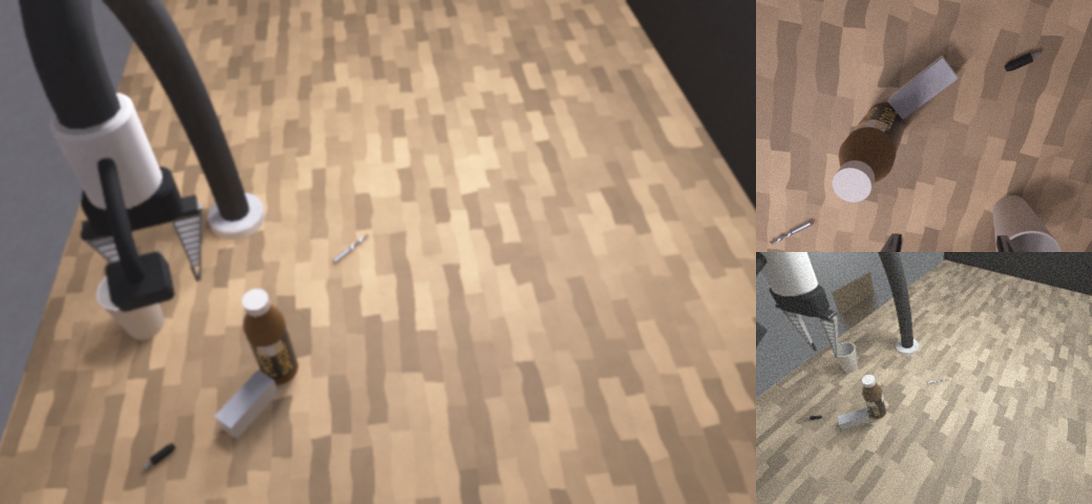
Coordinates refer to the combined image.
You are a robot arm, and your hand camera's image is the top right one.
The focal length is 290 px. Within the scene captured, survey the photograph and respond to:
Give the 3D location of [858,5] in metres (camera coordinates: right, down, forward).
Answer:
(-0.074, -0.136, 0.334)

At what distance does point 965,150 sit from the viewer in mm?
386

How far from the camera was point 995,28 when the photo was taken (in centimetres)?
33.4

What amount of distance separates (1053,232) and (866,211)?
27.7 centimetres

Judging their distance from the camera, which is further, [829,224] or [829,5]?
[829,224]

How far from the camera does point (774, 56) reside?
1.172 feet

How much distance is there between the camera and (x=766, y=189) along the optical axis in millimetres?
418

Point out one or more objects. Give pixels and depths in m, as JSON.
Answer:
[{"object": "cup", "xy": [1022, 222], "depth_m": 0.337}, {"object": "bottle", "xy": [869, 152], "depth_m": 0.249}, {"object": "block", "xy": [922, 87], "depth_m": 0.328}, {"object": "plug", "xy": [1021, 61], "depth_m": 0.334}]

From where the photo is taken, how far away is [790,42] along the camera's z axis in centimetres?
35.1

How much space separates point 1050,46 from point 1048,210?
22.9 cm

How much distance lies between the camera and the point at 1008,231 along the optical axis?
0.334 meters

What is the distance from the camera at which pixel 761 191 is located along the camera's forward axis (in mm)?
420

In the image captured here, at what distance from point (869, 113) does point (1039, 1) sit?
0.230 m

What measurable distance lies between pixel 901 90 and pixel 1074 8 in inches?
8.56

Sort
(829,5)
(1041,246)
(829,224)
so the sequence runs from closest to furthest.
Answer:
(829,5) < (1041,246) < (829,224)

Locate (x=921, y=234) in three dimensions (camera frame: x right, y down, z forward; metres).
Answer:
(-0.003, 0.160, 0.433)

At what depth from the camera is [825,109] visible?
0.376 metres
